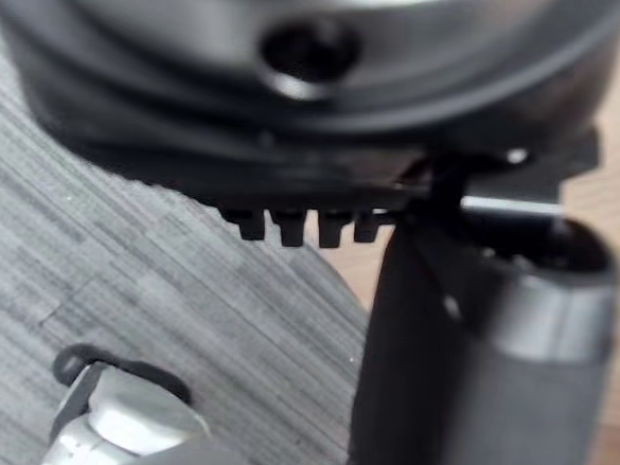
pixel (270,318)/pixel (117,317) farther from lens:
Pixel (270,318)
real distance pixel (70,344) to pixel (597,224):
0.632 meters
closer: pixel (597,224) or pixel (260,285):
Pixel (597,224)
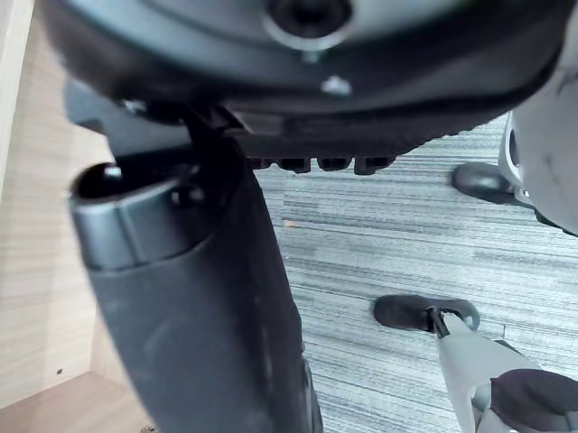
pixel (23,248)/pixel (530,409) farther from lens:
Pixel (23,248)
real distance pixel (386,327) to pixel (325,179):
0.345 meters
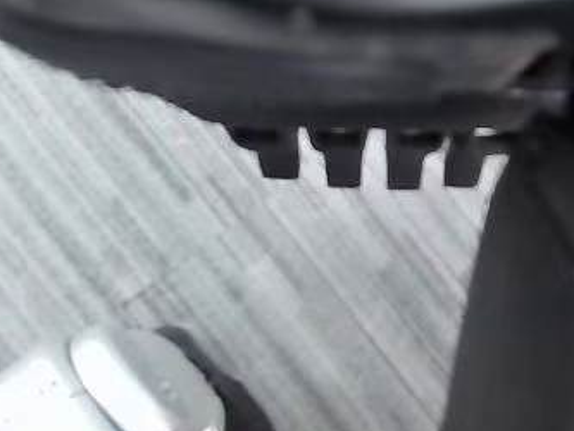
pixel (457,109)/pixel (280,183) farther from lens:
Pixel (280,183)
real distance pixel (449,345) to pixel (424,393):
0.063 meters
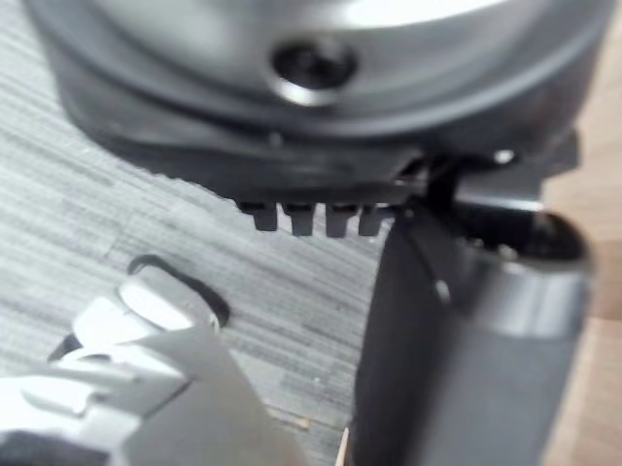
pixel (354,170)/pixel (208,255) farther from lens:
Pixel (208,255)
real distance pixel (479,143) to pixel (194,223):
0.546 meters
